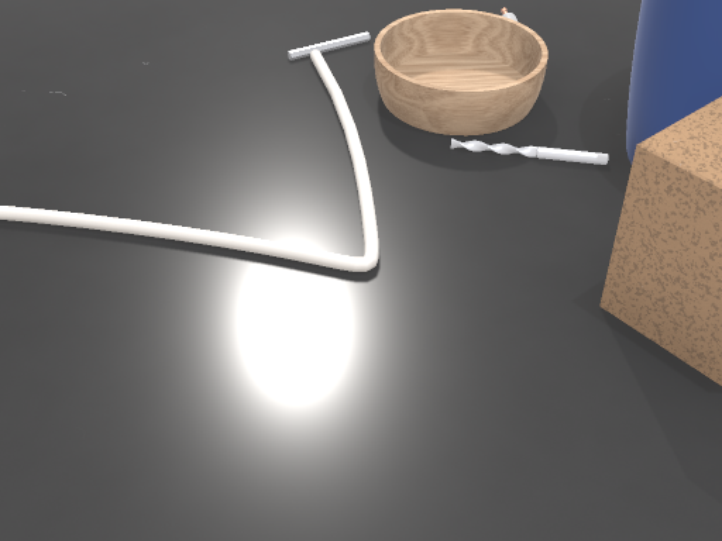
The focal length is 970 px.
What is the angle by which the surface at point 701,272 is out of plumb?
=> 0°
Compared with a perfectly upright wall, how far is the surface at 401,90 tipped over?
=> 3°
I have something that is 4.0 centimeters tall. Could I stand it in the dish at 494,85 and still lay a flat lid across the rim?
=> No
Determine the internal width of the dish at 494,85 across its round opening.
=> 8.7 centimeters
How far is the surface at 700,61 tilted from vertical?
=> 2°
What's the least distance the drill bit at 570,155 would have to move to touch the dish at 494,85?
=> 0.9 centimeters
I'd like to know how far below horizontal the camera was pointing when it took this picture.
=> 41°
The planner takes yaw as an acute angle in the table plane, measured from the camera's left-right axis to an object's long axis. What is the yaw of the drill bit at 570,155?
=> 10°
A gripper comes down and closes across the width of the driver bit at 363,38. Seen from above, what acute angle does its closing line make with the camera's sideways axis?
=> 61°
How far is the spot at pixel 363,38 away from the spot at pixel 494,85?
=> 9.2 centimeters
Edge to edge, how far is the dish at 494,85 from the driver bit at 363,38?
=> 3.4 centimeters
